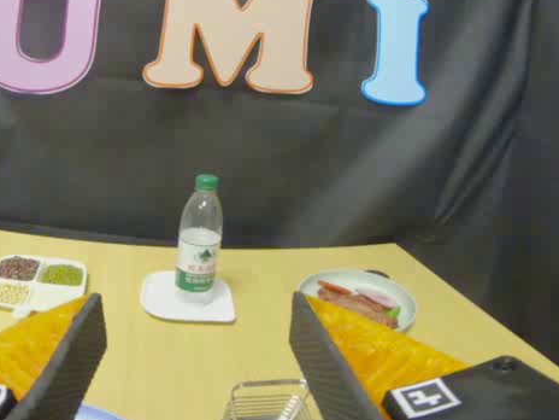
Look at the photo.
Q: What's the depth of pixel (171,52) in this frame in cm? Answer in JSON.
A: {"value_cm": 67.5}
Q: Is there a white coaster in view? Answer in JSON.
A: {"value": true}
